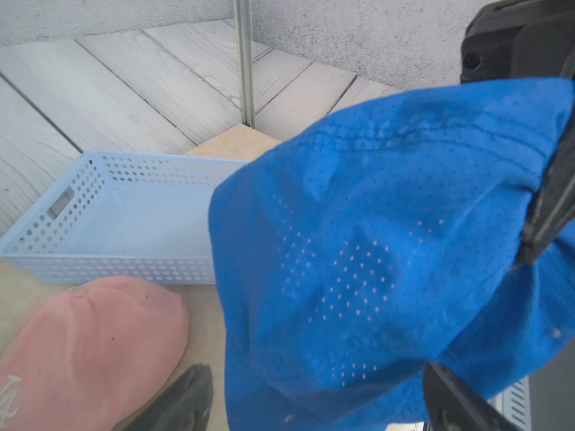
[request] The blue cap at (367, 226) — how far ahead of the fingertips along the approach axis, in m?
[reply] 0.014
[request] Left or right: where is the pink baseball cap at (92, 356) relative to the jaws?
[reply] left
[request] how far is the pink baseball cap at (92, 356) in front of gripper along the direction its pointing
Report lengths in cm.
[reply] 11.4
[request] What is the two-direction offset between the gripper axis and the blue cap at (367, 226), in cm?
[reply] 1.9 to the right and 5.1 up
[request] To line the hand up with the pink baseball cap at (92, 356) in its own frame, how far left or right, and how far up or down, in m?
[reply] 0.228 to the left and 0.139 down
